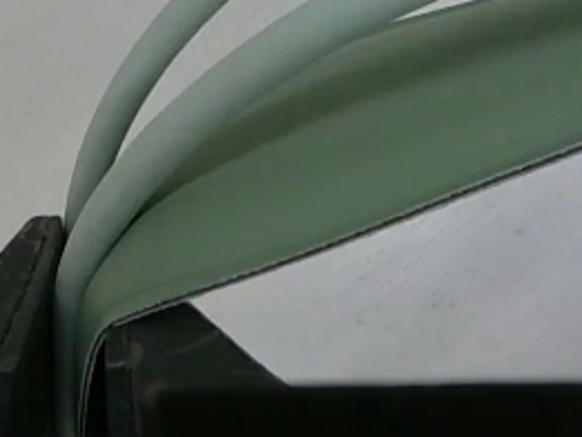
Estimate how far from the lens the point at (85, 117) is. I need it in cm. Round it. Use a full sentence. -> Along the camera's viewing axis, the point at (85, 117) is 46 cm out.
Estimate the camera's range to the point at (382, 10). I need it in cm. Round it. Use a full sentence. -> Relative to the camera, the point at (382, 10) sits at a depth of 10 cm.
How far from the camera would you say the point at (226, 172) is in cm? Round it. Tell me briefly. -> The camera depth at the point at (226, 172) is 10 cm.
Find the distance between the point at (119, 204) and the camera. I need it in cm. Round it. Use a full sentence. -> Looking through the camera, the point at (119, 204) is about 10 cm away.
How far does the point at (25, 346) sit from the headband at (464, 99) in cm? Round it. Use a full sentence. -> The straight-line distance between the headband at (464, 99) and the point at (25, 346) is 5 cm.
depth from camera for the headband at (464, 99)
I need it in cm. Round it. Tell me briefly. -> The headband at (464, 99) sits 10 cm from the camera.
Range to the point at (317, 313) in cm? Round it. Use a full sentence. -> The distance between the camera and the point at (317, 313) comes out to 44 cm.
